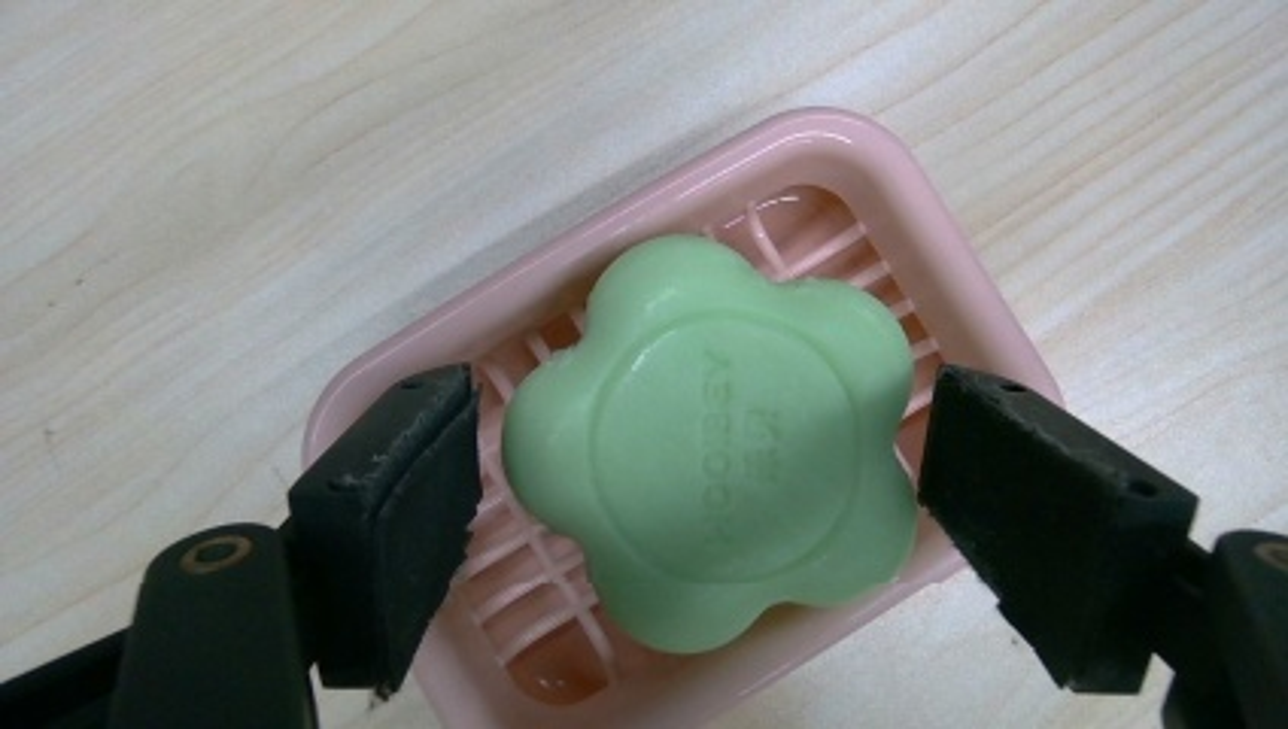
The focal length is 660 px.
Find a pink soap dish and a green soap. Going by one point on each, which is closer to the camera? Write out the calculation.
Pink soap dish: at (806, 192), depth ≈ 13.4 cm
Green soap: at (700, 432), depth ≈ 8.2 cm
Compare the depths: 8.2 < 13.4
Answer: green soap
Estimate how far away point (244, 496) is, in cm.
14.4
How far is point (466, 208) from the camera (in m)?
0.15
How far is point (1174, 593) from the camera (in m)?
0.06
